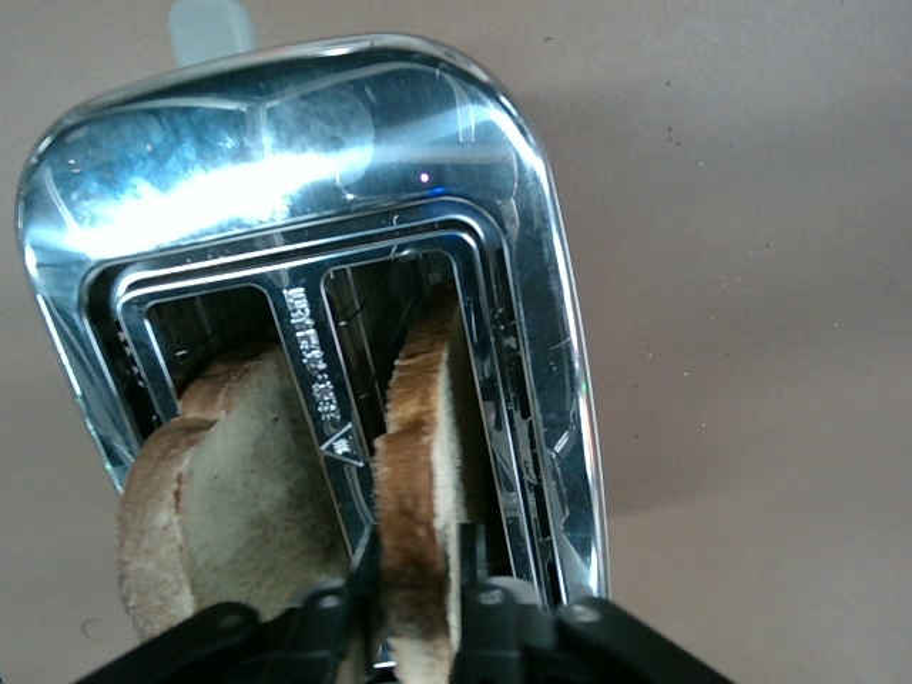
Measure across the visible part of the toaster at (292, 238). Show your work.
Physical size: about 13.8 cm
Edge pixels: (259, 51), (344, 531)
Size in the image = sqrt((344 - 259)^2 + (531 - 51)^2) = 487 px
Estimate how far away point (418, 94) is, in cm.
13.1
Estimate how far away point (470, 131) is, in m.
0.133
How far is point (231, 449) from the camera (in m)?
0.155
